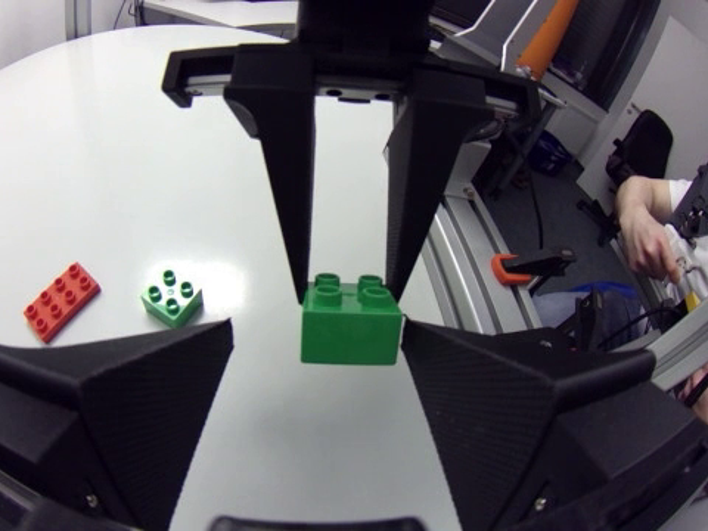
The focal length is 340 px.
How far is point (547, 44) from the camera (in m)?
1.42
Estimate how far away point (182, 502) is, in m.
0.14
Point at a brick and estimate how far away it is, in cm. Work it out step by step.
Pixel: (348, 319)
Opposite edges: (303, 317), (401, 321)
Size in the image = √((401 − 303)² + (321 − 317)²) = 98 px
Actual size ≈ 3.0 cm
Distance = focal length × actual size ÷ size in the image = 340 × 3.0 ÷ 98 = 10.4 cm
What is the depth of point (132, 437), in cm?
4.8
